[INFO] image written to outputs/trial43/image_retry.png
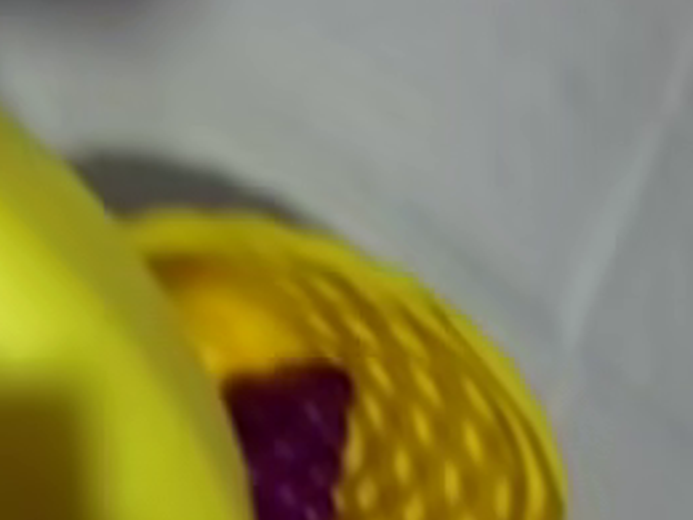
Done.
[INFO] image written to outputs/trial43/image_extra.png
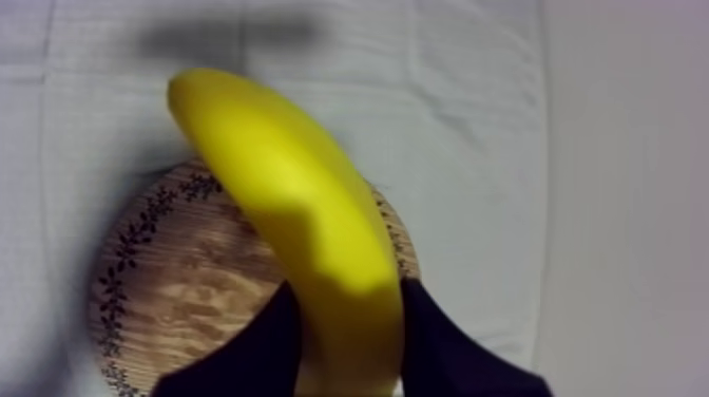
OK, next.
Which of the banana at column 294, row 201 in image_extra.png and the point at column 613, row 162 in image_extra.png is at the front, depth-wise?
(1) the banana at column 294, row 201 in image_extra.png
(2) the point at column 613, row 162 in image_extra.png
1
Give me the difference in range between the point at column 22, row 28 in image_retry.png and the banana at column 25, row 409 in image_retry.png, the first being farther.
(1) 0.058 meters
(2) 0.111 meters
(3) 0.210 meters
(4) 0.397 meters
3
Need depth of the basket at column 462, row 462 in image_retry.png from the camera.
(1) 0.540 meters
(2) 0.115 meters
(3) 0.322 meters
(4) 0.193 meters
3
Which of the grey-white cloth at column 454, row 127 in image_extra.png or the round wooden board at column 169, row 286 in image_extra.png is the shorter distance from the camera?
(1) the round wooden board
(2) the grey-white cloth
1
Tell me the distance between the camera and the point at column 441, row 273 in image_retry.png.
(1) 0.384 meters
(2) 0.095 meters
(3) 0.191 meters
1
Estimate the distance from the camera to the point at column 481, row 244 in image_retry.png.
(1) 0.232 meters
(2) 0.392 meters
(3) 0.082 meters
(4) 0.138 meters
2
